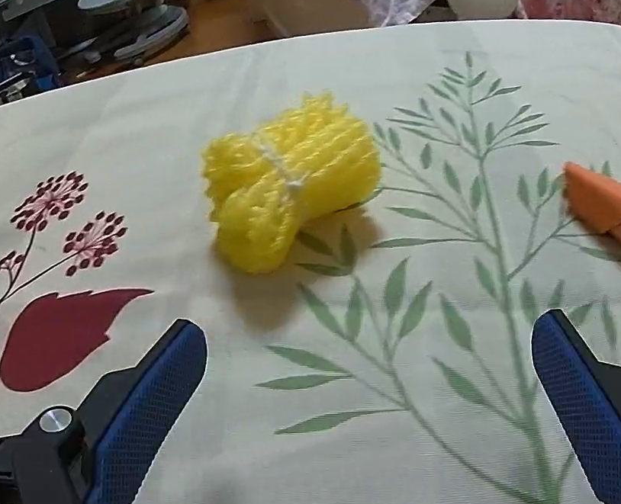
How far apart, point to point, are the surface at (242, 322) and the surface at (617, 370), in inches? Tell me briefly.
The distance separating the surface at (242, 322) and the surface at (617, 370) is roughly 5.2 in.
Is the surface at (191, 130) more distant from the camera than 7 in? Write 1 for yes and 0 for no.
1
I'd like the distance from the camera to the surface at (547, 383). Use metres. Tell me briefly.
The depth of the surface at (547, 383) is 0.103 m.
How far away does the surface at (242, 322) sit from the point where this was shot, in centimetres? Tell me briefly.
In camera coordinates, the surface at (242, 322) has a depth of 17.7 cm.
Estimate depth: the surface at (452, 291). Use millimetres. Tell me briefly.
From the lens, the surface at (452, 291) is about 169 mm away.
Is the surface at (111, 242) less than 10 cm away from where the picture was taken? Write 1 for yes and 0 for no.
0
